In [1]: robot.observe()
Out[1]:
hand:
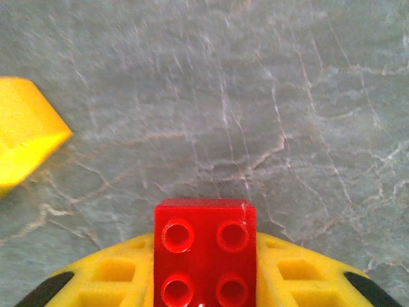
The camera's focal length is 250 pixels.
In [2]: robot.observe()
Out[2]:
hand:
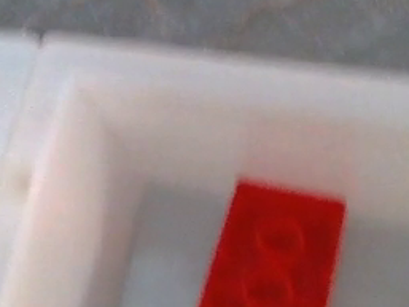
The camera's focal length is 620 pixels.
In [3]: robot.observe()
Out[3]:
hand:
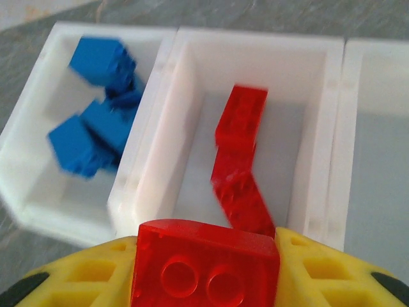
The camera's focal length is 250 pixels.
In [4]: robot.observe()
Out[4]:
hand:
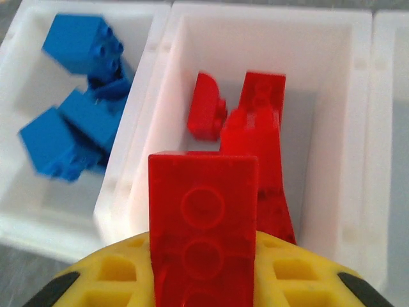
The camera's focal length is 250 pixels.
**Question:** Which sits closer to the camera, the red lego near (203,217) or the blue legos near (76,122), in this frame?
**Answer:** red lego

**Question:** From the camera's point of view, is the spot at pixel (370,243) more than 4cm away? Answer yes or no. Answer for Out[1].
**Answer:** yes

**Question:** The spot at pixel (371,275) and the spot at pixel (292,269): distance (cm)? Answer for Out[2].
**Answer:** 4.0

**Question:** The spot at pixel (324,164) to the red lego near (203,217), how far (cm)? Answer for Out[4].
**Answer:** 11.8

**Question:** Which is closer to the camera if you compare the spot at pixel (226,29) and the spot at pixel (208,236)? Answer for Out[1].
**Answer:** spot at pixel (208,236)

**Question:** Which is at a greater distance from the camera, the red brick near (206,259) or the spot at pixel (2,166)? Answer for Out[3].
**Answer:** spot at pixel (2,166)

